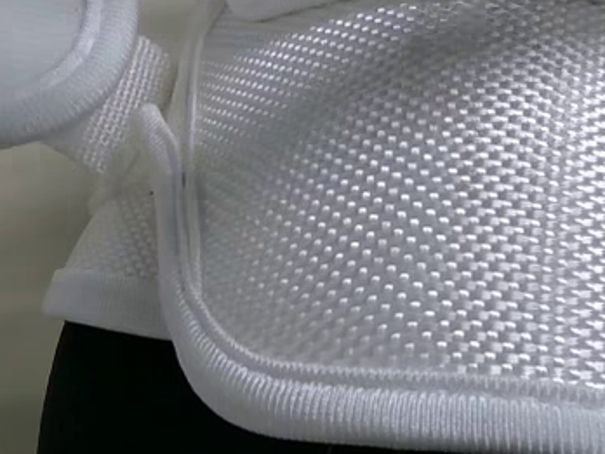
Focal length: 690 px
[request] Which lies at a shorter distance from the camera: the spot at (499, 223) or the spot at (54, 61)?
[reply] the spot at (499, 223)
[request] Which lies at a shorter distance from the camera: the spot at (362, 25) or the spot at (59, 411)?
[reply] the spot at (362, 25)
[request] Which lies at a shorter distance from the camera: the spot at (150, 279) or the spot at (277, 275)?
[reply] the spot at (277, 275)
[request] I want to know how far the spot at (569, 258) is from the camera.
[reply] 0.062 meters
